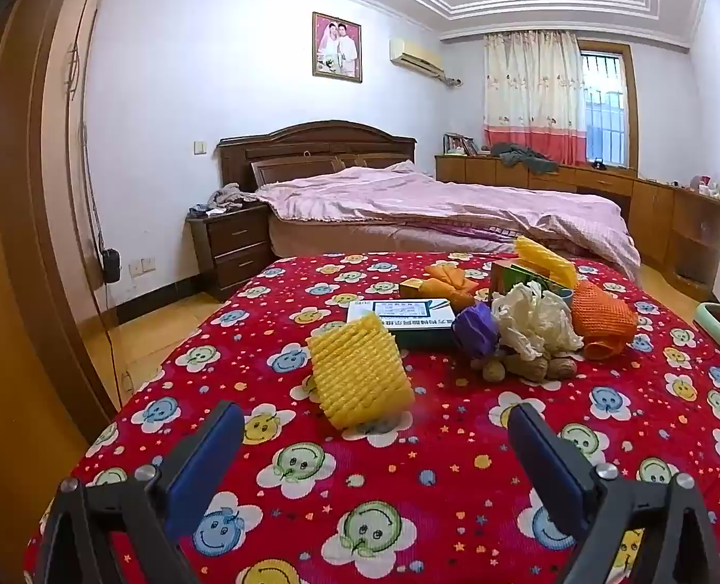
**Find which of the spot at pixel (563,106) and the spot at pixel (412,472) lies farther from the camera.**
spot at pixel (563,106)

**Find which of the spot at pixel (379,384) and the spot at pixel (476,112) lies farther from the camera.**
spot at pixel (476,112)

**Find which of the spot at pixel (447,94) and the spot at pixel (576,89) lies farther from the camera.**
spot at pixel (447,94)

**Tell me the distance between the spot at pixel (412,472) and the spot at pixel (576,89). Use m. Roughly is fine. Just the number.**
3.9

